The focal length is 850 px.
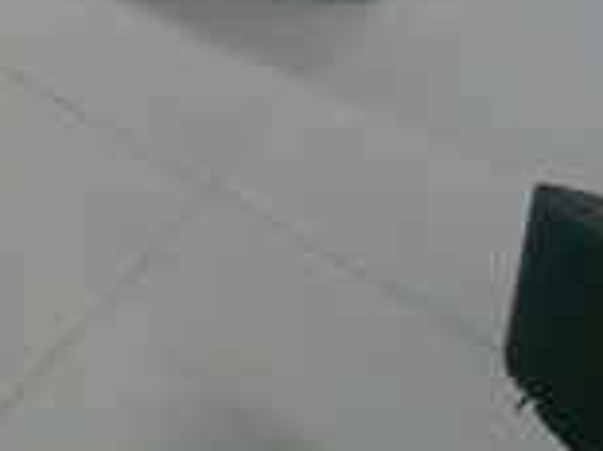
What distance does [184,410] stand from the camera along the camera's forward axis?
14.8 cm

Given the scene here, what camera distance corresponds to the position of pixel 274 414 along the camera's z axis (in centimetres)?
14.9

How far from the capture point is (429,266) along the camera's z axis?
170 mm

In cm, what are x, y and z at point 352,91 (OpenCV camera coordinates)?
(1.0, -3.0, 19.4)

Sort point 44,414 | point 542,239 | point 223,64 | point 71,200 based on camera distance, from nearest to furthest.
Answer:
point 542,239 → point 44,414 → point 71,200 → point 223,64

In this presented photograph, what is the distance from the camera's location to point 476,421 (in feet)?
0.503

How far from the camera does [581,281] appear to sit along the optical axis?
94 mm

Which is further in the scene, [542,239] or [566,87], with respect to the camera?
[566,87]

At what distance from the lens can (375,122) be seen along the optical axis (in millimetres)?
189

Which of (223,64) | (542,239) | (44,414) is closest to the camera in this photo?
(542,239)

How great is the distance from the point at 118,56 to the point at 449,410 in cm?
10.5

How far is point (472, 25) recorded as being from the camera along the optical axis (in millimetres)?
209

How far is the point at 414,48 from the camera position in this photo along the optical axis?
7.99 inches

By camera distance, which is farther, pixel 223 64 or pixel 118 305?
pixel 223 64

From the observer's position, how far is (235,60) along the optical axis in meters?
0.197

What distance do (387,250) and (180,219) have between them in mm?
40

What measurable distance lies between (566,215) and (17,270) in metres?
0.104

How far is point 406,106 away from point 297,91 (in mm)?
23

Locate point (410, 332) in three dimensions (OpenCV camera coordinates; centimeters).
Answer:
(1.8, 1.9, 16.1)

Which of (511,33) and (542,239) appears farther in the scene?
(511,33)

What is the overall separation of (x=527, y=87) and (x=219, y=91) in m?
0.066

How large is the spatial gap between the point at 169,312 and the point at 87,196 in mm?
32

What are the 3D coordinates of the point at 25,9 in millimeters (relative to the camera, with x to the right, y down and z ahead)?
(-68, -54, 201)
